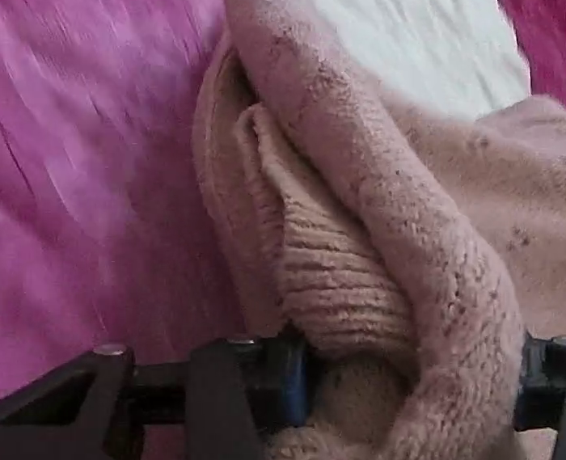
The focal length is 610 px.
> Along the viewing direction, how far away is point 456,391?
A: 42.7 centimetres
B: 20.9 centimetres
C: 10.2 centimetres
C
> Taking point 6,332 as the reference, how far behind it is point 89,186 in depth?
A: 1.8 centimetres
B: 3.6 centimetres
B
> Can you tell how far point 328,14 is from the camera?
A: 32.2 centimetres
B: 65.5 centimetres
A
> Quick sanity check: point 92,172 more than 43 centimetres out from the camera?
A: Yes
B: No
B
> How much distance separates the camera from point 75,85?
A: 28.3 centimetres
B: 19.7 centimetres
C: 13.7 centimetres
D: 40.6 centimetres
B
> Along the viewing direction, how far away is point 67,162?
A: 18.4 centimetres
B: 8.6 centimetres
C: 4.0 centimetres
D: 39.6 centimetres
A
